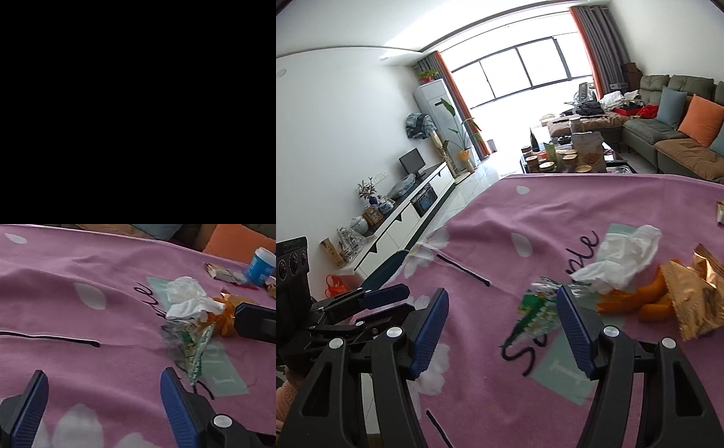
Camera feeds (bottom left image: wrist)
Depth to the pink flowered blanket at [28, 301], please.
Approximately 21.2 centimetres.
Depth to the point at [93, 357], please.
Approximately 19.5 centimetres.
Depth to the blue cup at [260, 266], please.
Approximately 46.9 centimetres.
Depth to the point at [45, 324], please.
Approximately 20.0 centimetres.
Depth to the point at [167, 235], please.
Approximately 150.9 centimetres.
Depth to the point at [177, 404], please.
Approximately 9.8 centimetres.
